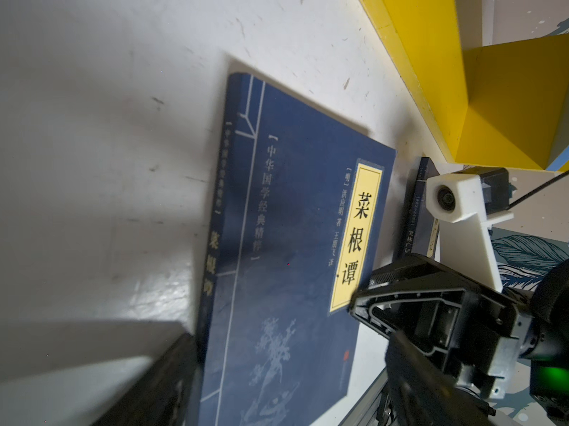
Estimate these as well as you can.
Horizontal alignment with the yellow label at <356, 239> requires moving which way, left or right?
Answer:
right
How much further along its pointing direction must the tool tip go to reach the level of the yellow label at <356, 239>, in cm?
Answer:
7.5
